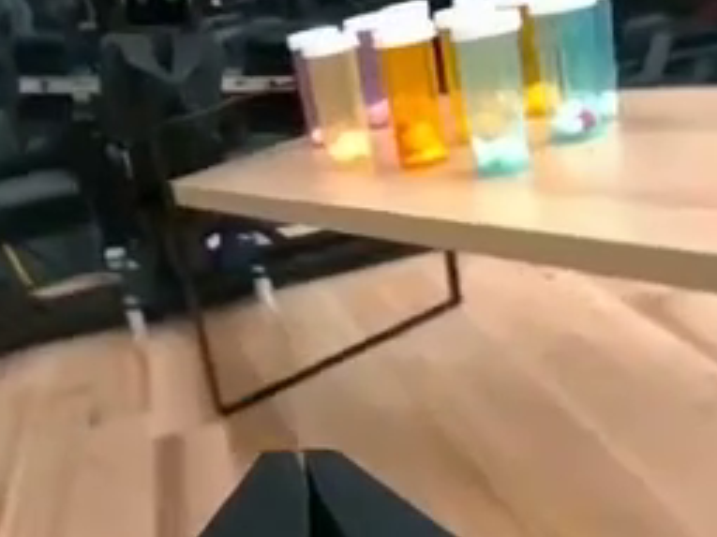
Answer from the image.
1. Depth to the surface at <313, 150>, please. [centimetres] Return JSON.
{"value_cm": 50.9}
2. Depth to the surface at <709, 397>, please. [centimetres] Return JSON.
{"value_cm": 48.1}
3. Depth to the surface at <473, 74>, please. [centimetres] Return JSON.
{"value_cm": 39.1}
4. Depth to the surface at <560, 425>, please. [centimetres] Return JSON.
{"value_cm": 47.5}
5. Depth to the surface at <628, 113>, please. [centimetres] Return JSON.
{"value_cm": 43.9}
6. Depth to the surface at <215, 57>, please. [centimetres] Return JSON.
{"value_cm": 54.7}
